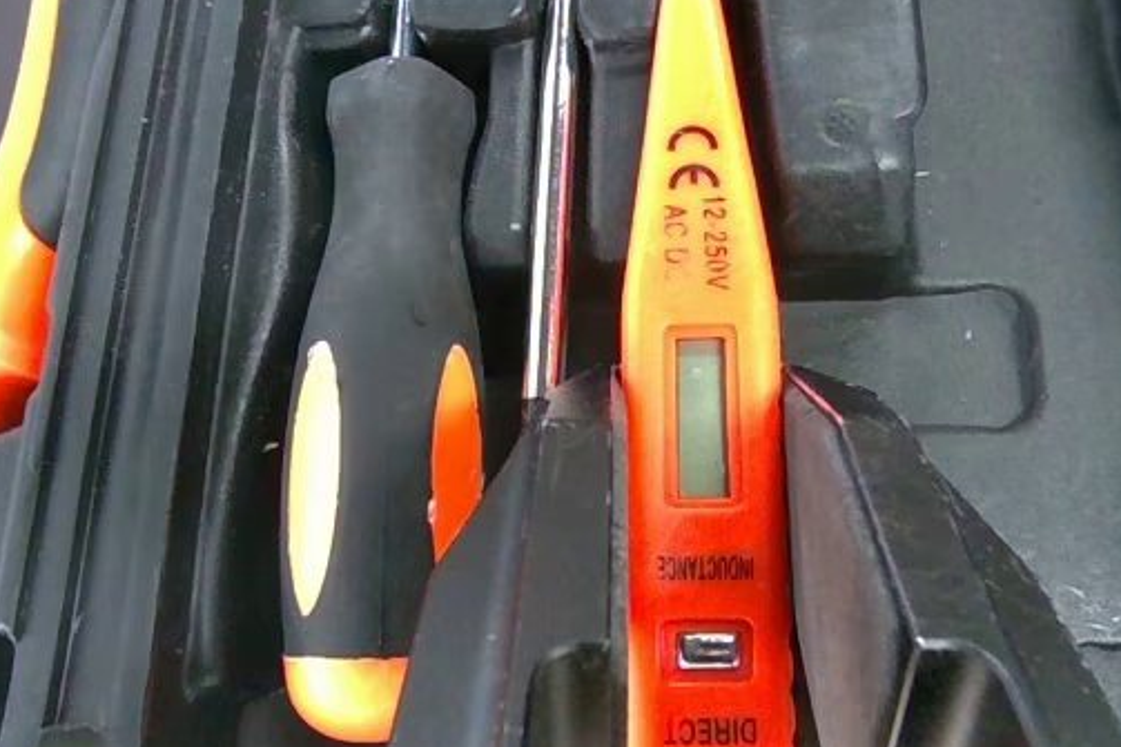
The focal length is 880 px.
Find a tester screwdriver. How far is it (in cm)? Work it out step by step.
Location: (696, 393)
Edges: (622, 346), (778, 344)
Size in the image = √((778 - 622)² + (346 - 344)²) = 156 px
Physical size ≈ 1.7 cm
Distance = focal length × physical size / size in the image = 880 × 1.7 / 156 = 9.6 cm
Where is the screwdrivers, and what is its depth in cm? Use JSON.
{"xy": [377, 415], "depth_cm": 10.1}
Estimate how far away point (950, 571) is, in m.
0.07
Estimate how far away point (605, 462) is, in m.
0.08
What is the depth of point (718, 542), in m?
0.09
